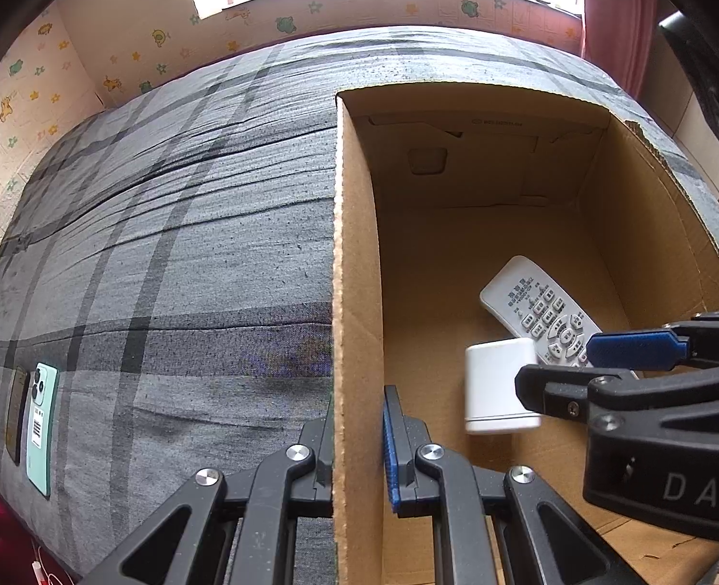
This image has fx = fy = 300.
<question>What is the distance between the camera and the spot at pixel (245, 171)?</question>
<answer>12.3 inches.</answer>
<question>What is the distance between the camera and the spot at pixel (480, 357)?</question>
<answer>5.9 inches.</answer>
<question>What is the distance between the camera and the spot at pixel (150, 450)?</question>
<answer>6.4 inches.</answer>
<question>What is the distance between the camera and the spot at pixel (172, 312)?</question>
<answer>8.8 inches.</answer>
<question>What is the distance between the camera and the spot at pixel (429, 496)?</question>
<answer>2.5 inches.</answer>
<question>What is the distance between the camera and the spot at pixel (276, 134)?</question>
<answer>13.8 inches.</answer>
<question>i need the depth for the spot at pixel (265, 115)</question>
<answer>15.3 inches.</answer>
<question>Distance, the spot at pixel (429, 496) to the spot at pixel (172, 312)?</question>
<answer>9.7 inches.</answer>
